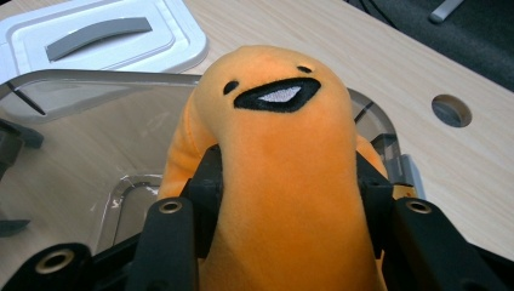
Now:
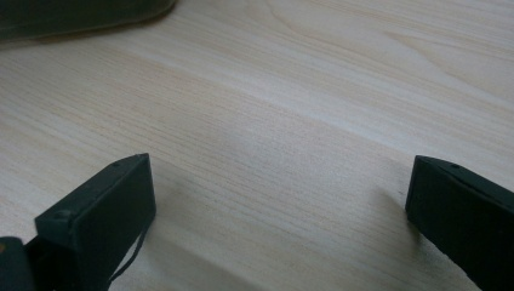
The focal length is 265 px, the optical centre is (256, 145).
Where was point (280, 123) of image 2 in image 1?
out of view
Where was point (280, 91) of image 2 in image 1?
out of view
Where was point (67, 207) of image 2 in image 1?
on the gripper
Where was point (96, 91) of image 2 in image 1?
out of view
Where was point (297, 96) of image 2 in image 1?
out of view
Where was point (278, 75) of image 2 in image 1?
out of view
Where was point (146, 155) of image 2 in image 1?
on the gripper
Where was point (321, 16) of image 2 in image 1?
out of view
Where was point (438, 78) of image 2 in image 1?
out of view
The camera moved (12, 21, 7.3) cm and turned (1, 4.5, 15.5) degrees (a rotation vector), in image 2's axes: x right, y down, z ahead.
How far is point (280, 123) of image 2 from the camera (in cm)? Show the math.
Match in image 1: out of view, so can't triangulate
Depth ≈ 11.5 cm
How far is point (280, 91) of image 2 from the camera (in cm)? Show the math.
Match in image 1: out of view, so can't triangulate
Depth ≈ 12.4 cm
